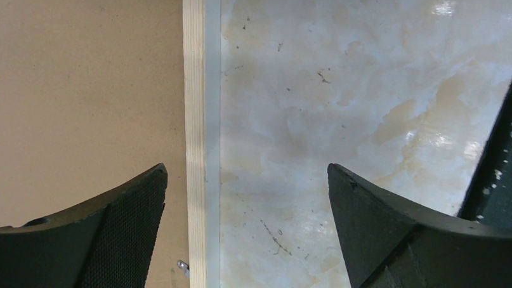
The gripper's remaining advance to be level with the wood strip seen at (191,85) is 0.07 metres.
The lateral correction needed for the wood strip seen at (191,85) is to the left.
